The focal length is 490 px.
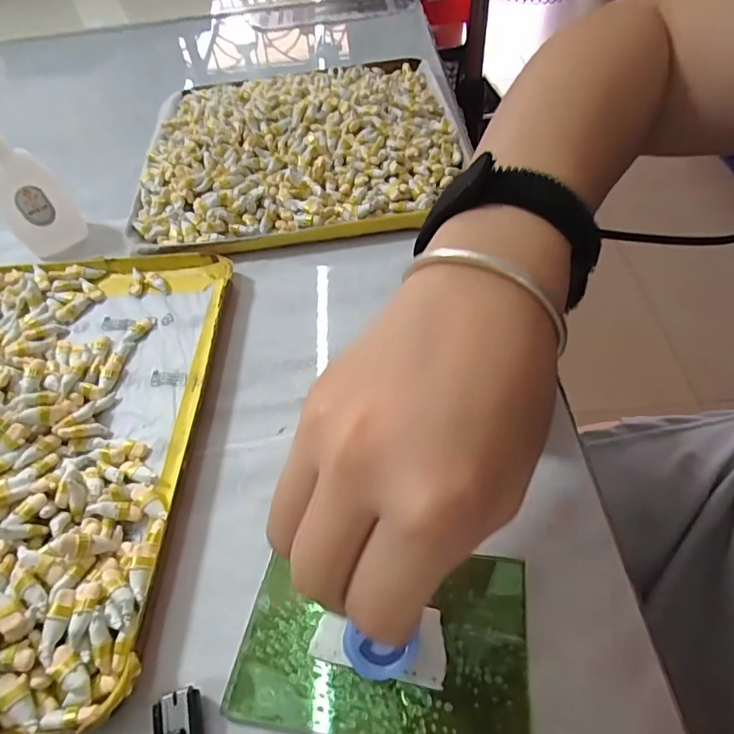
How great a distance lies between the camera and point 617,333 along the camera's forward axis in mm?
1128

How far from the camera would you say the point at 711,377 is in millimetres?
1066

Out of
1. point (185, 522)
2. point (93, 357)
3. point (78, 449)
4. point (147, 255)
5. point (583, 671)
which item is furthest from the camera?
point (147, 255)

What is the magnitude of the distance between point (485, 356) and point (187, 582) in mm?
156

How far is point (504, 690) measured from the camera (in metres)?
0.171

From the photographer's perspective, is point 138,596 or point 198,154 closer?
point 138,596

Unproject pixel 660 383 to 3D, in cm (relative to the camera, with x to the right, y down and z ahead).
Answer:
(62.4, 3.6, 105.1)

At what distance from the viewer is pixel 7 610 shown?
0.179 meters

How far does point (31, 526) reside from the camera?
0.685 feet

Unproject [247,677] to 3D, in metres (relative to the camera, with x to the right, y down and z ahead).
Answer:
(-0.043, 0.112, 0.178)

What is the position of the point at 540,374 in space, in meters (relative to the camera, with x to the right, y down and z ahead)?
(0.051, 0.002, 0.144)

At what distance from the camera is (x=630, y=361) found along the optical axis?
108.8cm

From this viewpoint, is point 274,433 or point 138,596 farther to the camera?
point 274,433

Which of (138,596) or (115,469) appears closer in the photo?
(138,596)

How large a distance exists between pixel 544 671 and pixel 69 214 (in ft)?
1.254

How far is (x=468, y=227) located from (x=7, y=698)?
0.228 meters

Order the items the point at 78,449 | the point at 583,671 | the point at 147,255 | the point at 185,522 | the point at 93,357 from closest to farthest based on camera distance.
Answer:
the point at 583,671
the point at 185,522
the point at 78,449
the point at 93,357
the point at 147,255

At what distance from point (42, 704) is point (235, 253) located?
24.6 cm

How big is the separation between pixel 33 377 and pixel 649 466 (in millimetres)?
397

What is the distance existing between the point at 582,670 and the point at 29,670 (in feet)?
0.649

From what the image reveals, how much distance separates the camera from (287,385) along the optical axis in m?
0.262

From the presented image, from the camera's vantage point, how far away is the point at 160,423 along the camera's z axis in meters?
0.250

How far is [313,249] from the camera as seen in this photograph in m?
0.324
